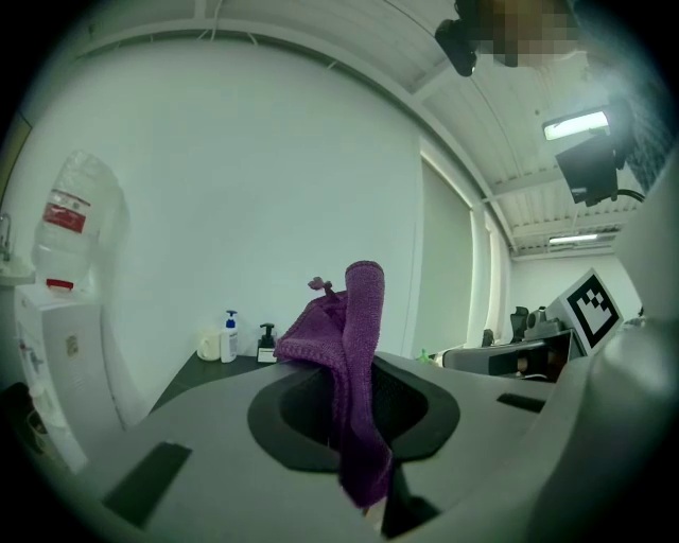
> Range to point (343, 184) in mm? Digits only.
761
> Please determine how far apart point (430, 251) and point (455, 297) are. (in mm) Digits only.
732
> From the camera's point of view, is point (466, 191) or point (296, 297) farther away?
point (466, 191)
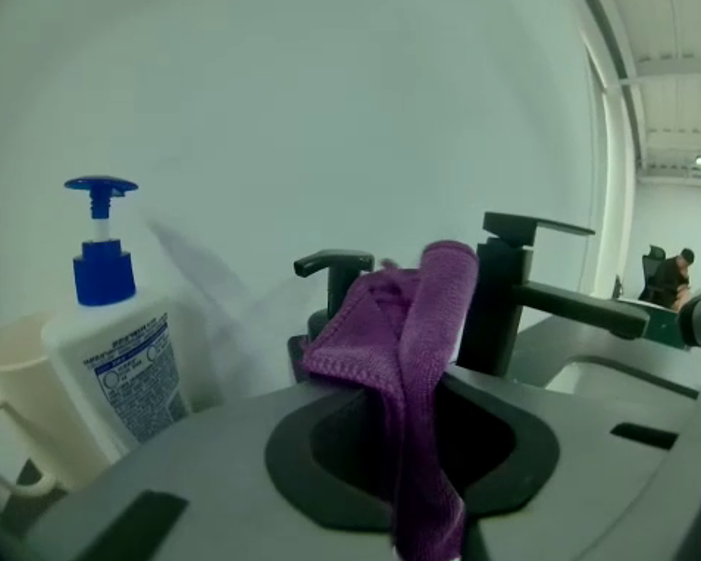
> Range to point (275, 112) in mm? Digits only.
130
> Please determine how far apart point (265, 272) and point (369, 156) are. (in mm) Digits only.
121
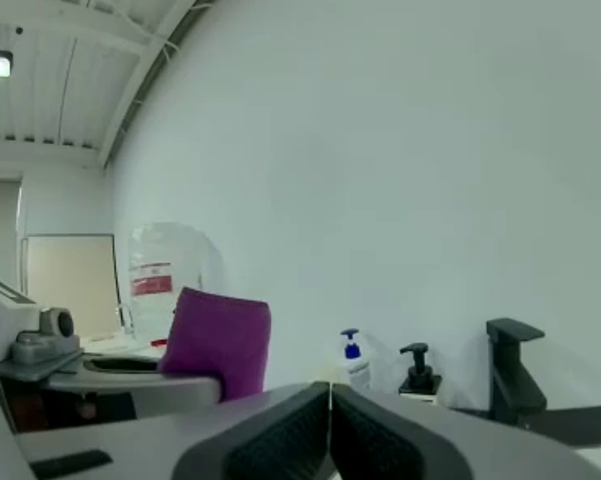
> Range to point (110, 309) in mm? Digits only.
2305
> Please determine how far apart point (206, 80) and point (490, 278) are. (in mm) Digits only.
1345
